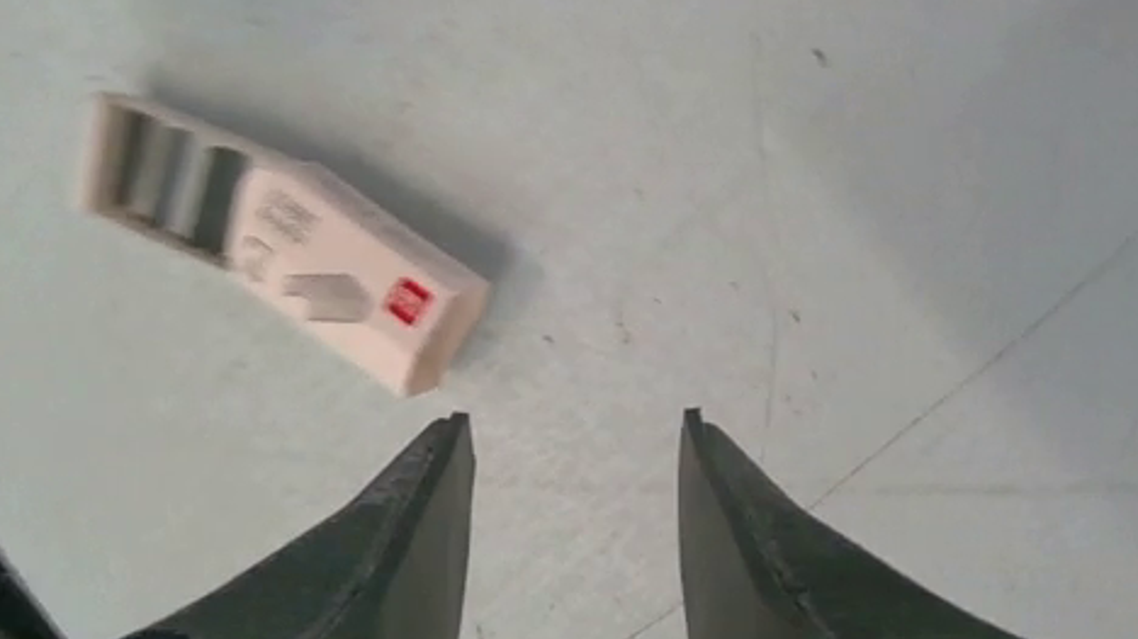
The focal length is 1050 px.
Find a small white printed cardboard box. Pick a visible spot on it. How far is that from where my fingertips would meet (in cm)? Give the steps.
Where the fingertips would meet: pixel (571, 440), depth ≈ 14.9 cm
Small white printed cardboard box: pixel (241, 205), depth ≈ 23.8 cm
Ahead = object depth − fingertip depth = 23.8 − 14.9 = 8.9 cm
Right of the fingertips ≈ -7.6 cm
Down from the fingertips ≈ -4.3 cm
Total distance = √(ahead² + right² + down²) = √(8.9² + (-7.6)² + (-4.3)²) = 12.5 cm
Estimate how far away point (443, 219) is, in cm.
24.3
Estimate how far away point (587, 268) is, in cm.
23.4
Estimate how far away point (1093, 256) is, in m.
0.202
